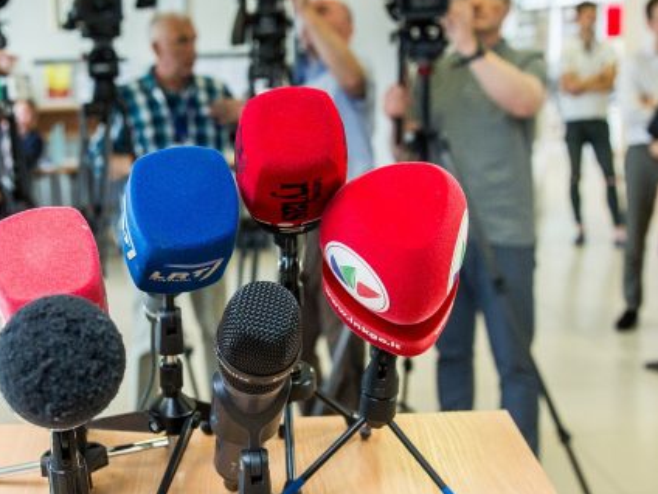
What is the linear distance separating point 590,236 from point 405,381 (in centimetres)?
480

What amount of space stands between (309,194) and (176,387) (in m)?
0.29

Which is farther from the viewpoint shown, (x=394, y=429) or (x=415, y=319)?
(x=394, y=429)

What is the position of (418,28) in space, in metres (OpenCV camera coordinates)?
(0.20, -0.50, 2.29)

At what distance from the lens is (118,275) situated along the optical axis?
5779mm

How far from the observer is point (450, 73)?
2550 millimetres

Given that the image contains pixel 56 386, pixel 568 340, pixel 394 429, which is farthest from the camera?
pixel 568 340

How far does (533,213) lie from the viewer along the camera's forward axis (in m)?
2.54

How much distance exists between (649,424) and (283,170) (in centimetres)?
271

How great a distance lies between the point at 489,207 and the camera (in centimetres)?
250

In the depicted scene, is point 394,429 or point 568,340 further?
point 568,340

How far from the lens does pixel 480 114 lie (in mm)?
2485

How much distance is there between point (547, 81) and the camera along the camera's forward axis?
263cm

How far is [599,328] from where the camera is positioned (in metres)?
4.74

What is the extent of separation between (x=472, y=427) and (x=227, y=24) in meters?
7.05

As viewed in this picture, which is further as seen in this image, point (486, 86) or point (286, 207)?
point (486, 86)

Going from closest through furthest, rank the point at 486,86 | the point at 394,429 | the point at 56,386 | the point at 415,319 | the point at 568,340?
the point at 56,386
the point at 415,319
the point at 394,429
the point at 486,86
the point at 568,340

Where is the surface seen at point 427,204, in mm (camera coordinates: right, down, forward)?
(102, -44, 1024)

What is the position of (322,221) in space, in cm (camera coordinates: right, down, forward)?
(-1, -3, 112)

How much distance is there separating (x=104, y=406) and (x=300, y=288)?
1.34ft

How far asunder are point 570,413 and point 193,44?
1.86 m

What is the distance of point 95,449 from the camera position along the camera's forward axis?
1.05 m

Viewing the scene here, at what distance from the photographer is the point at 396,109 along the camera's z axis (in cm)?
242
